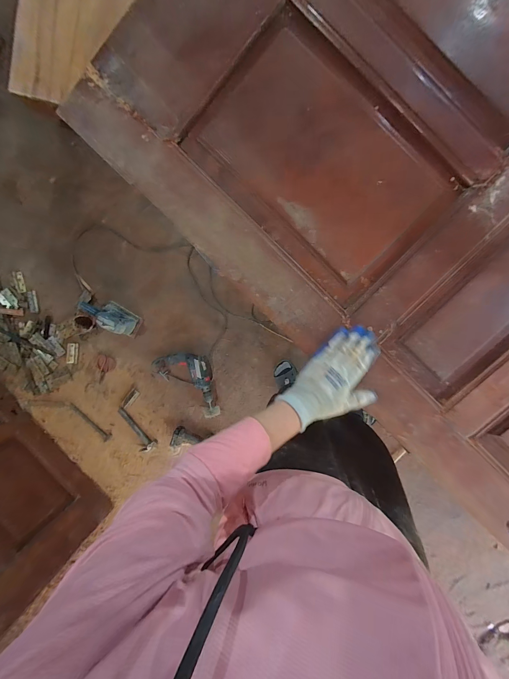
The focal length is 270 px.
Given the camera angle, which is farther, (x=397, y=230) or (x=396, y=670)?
(x=397, y=230)

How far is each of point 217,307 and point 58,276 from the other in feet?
2.568

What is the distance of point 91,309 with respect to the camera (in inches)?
45.45

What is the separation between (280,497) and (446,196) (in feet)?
1.814

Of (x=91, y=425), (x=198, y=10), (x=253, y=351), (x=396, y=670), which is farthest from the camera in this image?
(x=91, y=425)

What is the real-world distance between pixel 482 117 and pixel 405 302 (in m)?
0.313

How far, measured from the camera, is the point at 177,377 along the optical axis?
51.03 inches

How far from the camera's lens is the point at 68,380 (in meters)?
1.381

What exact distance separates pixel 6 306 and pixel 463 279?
174.0cm

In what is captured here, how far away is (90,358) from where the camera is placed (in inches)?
53.26

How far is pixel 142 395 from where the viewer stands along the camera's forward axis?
4.415 ft

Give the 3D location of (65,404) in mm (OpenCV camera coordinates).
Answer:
(-1019, 351, 1435)

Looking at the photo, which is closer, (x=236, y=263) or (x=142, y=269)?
(x=236, y=263)

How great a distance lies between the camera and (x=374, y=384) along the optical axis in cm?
48.9

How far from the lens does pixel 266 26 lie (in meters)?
0.421

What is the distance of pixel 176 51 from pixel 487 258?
2.028ft

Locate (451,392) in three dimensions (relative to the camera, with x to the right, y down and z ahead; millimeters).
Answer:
(361, 96, 488)

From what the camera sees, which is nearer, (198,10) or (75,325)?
(198,10)

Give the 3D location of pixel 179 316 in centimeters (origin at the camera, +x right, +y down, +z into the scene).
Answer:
(-35.8, -11.1, 127.4)

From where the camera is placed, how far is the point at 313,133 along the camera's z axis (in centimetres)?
43.9

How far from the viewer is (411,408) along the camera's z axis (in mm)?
495

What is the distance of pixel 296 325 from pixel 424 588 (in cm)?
36.1

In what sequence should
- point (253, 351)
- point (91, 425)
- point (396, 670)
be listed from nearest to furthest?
point (396, 670) < point (253, 351) < point (91, 425)
